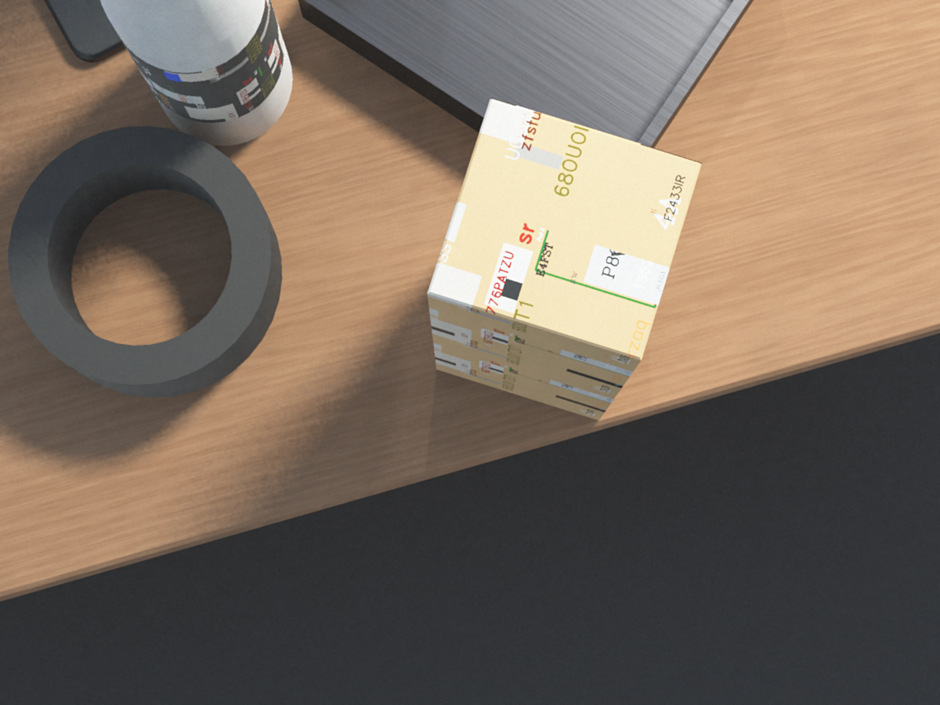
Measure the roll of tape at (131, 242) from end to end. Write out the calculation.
Real size ~ 11.5 cm
Edges: (72, 147), (217, 380)
Size in pixels = sqrt((217 - 72)**2 + (380 - 147)**2) = 274 px
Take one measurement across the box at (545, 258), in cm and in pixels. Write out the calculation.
Real size ~ 7.3 cm
Edges: (448, 229), (660, 294)
Size in pixels = sqrt((660 - 448)**2 + (294 - 229)**2) = 222 px
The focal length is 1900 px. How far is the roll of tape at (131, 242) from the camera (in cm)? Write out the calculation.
Distance = focal length * real size / size in pixels = 1900 * 11.5 / 274 = 79.7 cm
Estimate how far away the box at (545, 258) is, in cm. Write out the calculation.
Distance = focal length * real size / size in pixels = 1900 * 7.3 / 222 = 62.5 cm
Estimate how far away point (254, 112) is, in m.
0.802
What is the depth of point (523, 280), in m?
0.625
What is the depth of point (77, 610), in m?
1.631
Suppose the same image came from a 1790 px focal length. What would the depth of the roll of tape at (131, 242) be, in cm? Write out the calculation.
Distance = focal length * real size / size in pixels = 1790 * 11.5 / 274 = 75.1 cm
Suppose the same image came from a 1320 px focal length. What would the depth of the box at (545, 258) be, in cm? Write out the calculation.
Distance = focal length * real size / size in pixels = 1320 * 7.3 / 222 = 43.4 cm
